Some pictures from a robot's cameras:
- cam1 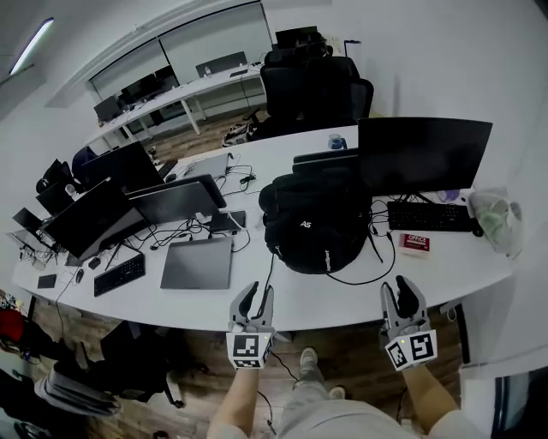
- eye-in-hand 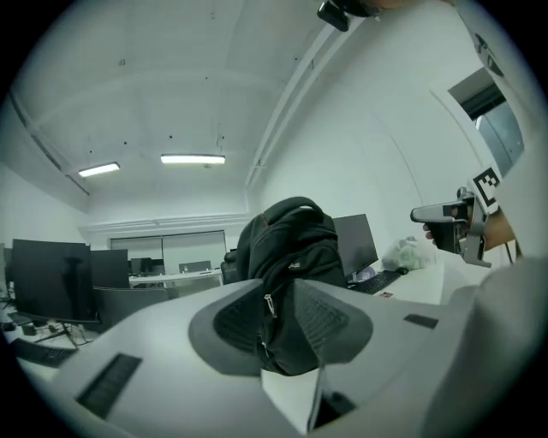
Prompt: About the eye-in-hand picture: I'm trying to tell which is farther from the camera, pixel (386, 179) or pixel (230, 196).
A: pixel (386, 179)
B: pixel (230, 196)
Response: B

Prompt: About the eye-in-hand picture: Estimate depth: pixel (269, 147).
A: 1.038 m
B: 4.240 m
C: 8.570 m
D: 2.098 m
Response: D

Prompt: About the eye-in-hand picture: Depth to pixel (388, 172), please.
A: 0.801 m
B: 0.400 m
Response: A

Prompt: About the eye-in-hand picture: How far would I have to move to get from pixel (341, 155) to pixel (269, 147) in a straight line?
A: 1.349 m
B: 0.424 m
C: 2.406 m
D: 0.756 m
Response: A

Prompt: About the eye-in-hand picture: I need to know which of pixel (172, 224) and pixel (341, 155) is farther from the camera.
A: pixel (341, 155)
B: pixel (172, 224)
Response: B

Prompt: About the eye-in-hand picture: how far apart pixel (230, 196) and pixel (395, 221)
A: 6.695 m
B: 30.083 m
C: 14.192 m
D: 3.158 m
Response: D

